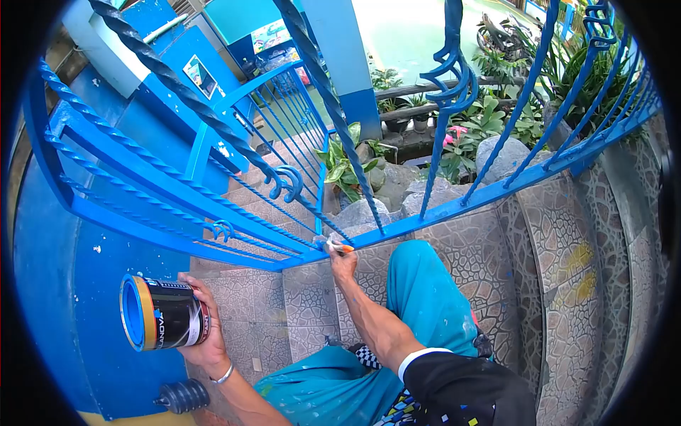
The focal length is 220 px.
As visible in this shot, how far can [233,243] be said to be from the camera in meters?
1.568

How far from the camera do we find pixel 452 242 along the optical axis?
0.611 meters

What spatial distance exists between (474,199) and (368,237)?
343mm

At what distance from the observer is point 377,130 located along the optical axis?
7.294 feet

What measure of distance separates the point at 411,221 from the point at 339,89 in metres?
1.624

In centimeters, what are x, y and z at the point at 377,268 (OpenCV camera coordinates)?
(12.9, 23.2, 78.7)

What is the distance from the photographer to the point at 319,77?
3.457m

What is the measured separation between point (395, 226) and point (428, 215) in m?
0.104

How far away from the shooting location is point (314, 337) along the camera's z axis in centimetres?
89.5

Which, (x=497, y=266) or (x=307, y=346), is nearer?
(x=497, y=266)

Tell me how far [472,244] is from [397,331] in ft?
1.291

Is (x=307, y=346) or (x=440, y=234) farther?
(x=307, y=346)

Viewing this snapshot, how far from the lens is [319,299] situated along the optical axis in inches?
37.48

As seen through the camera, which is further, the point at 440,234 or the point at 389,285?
the point at 440,234

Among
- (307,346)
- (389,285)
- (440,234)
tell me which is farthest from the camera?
(307,346)

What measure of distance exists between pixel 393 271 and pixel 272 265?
665 millimetres

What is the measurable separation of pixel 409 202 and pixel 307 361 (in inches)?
22.78

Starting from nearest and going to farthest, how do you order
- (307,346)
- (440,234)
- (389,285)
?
1. (389,285)
2. (440,234)
3. (307,346)

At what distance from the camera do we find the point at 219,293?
130.6 cm

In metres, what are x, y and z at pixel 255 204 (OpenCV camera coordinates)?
(-0.802, -0.016, 1.877)

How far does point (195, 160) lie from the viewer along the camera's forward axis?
0.419m

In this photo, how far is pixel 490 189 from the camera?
452 millimetres

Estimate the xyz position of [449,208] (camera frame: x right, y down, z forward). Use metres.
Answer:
(0.280, 0.007, 0.524)
